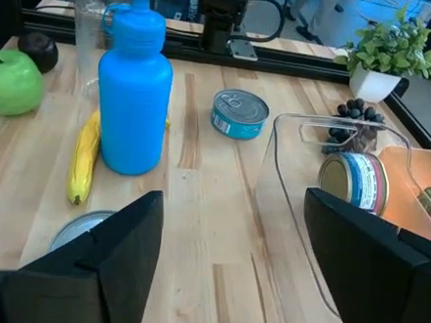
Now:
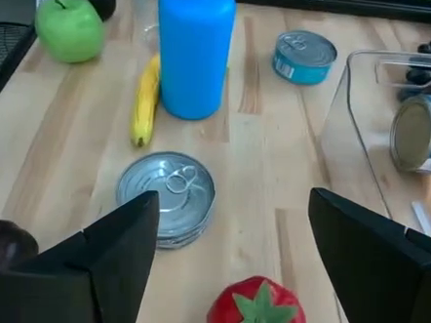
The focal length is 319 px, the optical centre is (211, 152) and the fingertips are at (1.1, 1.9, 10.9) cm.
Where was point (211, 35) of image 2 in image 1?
[149, 98]
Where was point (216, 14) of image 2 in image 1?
[155, 79]
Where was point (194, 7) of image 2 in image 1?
[134, 72]
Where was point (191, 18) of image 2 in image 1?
[131, 81]
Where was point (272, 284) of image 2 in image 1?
out of view
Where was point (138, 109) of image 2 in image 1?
[76, 166]
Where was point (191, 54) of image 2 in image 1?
[130, 114]
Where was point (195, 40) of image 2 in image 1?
[134, 102]
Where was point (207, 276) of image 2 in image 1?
out of view
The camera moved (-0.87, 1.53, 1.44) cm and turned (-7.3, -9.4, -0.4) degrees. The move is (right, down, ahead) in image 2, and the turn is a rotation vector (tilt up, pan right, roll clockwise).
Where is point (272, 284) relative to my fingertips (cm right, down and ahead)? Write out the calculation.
In image 1: out of view, so can't triangulate
Estimated depth: about 21.2 cm
Right of the camera = (x - centre x) * depth / focal length = (272 - 211) * 21.2 / 319 = 4.1 cm
Down from the camera = (y - centre y) * depth / focal length = (284 - 152) * 21.2 / 319 = 8.8 cm
Offset = (right, down, depth) - fingertips = (4.1, 8.8, 21.2) - (1.1, 1.9, 10.9) = (3.0, 6.9, 10.3) cm
Is that point where the fingertips would close? no
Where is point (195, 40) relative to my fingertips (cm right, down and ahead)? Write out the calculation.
In image 1: (134, 102)
Lens distortion: small
Without the rotation = (134, 102) rotated by (7.3, 9.4, 0.4) degrees = (187, 61)
Parallax in y = 61 - 40 = 21 px
Pixels from centre = 61 - 152 = -91 px
Depth = (focal length * move down - pixels from centre * move ahead) / parallax = (319 * 1.53 - (-91) * 1.44) / 21 = (488.07 - (-131.04)) / 21 = 619.11 / 21 = 29.5 cm
Right of the camera = (x - centre x) * depth / focal length = (195 - 211) * 29.5 / 319 = -1.5 cm
Down from the camera = (y - centre y) * depth / focal length = (40 - 152) * 29.5 / 319 = -10.4 cm
Offset = (right, down, depth) - fingertips = (-1.5, -10.4, 29.5) - (1.1, 1.9, 10.9) = (-2.6, -12.3, 18.6) cm
Is that point where the fingertips would close? no
